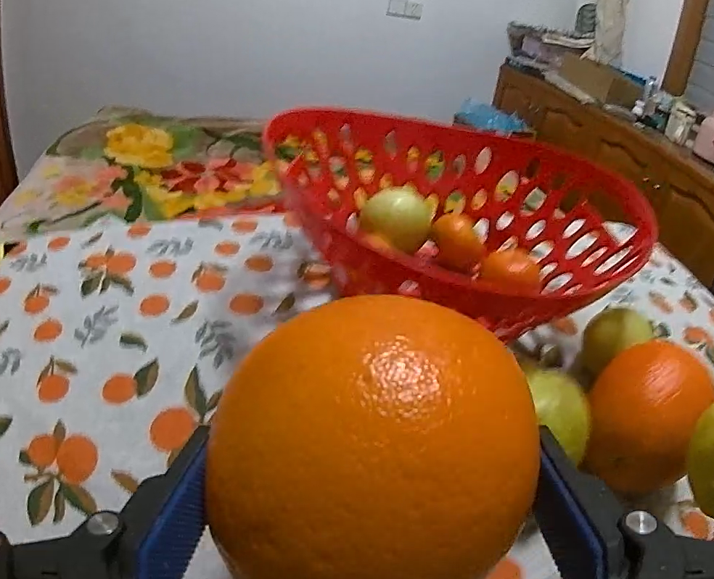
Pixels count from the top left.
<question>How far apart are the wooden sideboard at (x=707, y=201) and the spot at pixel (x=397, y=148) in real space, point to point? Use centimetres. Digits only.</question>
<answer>128.4</answer>
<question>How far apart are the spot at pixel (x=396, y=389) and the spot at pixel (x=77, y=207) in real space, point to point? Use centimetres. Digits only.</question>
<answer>93.1</answer>
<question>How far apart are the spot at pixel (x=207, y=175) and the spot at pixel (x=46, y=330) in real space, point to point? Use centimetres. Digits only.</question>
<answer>88.0</answer>
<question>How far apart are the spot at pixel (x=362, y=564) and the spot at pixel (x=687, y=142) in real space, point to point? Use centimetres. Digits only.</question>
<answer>193.2</answer>
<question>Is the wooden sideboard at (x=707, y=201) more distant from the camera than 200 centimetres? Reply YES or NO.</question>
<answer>NO.</answer>
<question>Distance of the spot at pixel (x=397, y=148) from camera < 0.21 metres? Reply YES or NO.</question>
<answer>NO.</answer>
